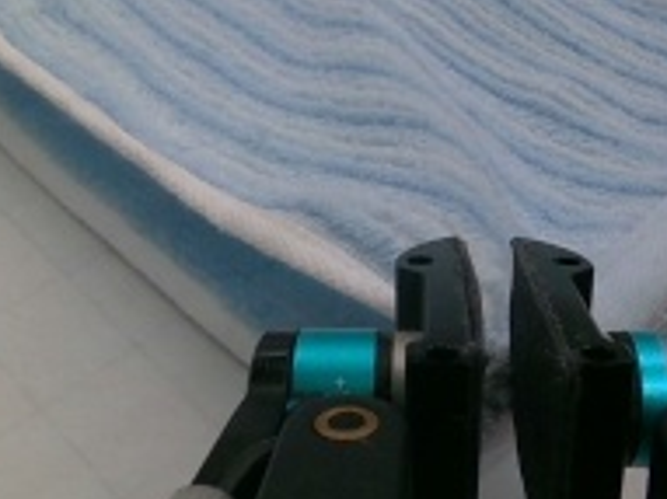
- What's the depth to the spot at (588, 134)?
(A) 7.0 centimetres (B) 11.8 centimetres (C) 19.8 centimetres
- C
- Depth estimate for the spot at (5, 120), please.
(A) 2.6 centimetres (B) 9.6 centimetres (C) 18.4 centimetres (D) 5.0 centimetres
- C
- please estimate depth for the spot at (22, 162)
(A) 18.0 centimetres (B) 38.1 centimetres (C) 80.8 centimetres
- A
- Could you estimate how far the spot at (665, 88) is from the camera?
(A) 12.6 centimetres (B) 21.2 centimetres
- B
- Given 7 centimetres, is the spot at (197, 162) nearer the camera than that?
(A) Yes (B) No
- B
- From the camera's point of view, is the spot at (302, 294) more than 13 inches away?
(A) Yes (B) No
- B
